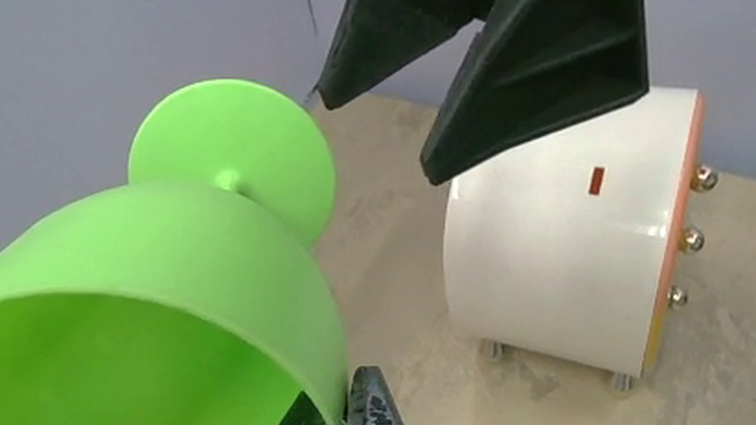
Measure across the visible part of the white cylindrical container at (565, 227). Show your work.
Real size ≈ 17.1 cm
Edges: (450, 189), (681, 237)
Size in the image = √((681 − 450)² + (237 − 189)²) = 236 px
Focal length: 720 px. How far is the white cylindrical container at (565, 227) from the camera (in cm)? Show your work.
Depth = focal length × real size / size in the image = 720 × 17.1 / 236 = 52.2 cm
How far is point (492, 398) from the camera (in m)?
0.687
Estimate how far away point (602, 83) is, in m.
0.240
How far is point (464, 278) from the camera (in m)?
0.580
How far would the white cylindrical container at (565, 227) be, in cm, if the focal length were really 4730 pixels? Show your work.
Depth = focal length × real size / size in the image = 4730 × 17.1 / 236 = 342.7 cm
